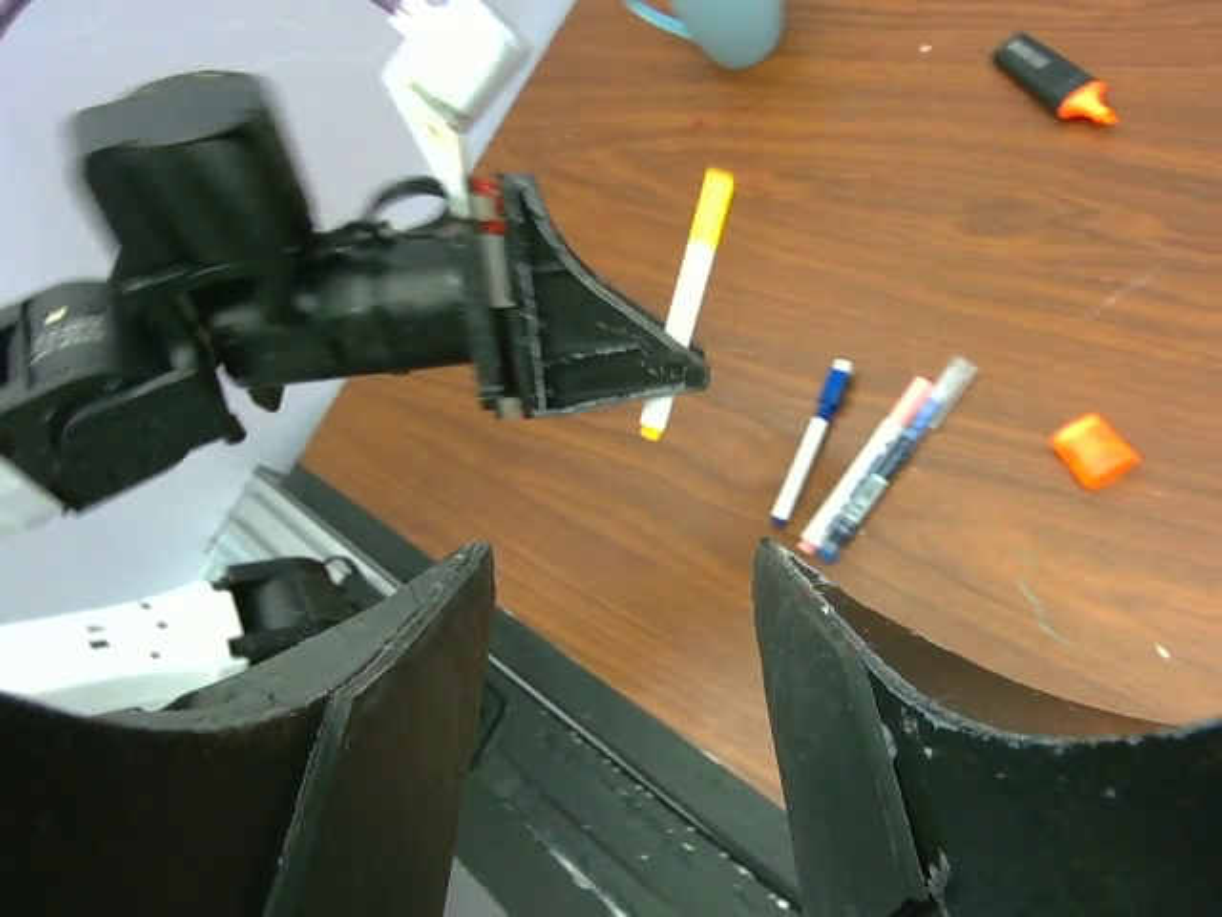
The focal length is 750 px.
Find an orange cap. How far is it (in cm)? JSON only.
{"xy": [1093, 449], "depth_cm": 37.6}
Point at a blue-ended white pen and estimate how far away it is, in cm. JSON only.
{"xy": [837, 381], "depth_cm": 45.8}
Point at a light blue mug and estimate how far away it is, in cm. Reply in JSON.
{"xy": [736, 33], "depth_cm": 57.3}
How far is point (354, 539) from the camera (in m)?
0.640
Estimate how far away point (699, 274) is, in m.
0.338
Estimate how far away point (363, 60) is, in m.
0.661
